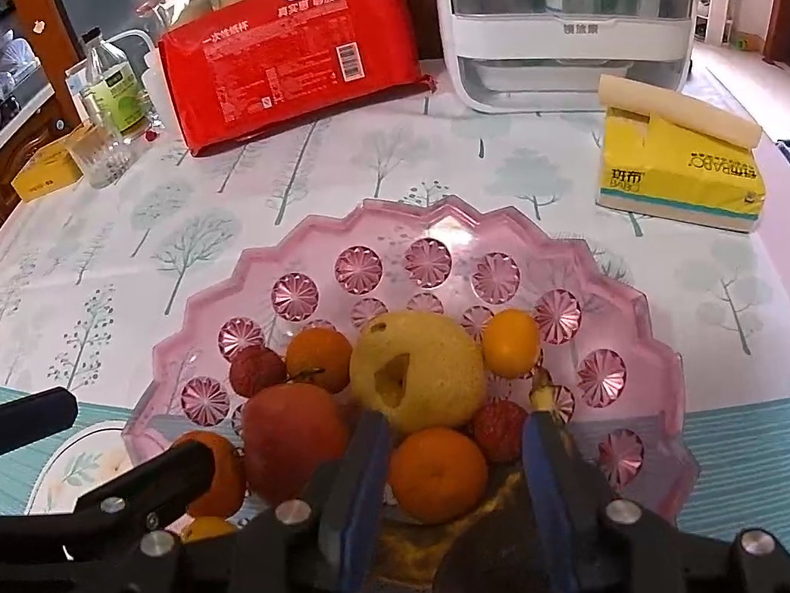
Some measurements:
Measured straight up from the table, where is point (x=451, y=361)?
2 inches
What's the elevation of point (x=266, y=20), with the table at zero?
5 inches
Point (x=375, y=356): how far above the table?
2 inches
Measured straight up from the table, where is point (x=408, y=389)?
2 inches
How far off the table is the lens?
10 inches
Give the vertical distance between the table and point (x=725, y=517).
0 inches
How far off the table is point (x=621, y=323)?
2 inches
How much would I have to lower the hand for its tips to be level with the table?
5 inches
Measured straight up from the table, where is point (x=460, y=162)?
0 inches
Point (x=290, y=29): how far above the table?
4 inches
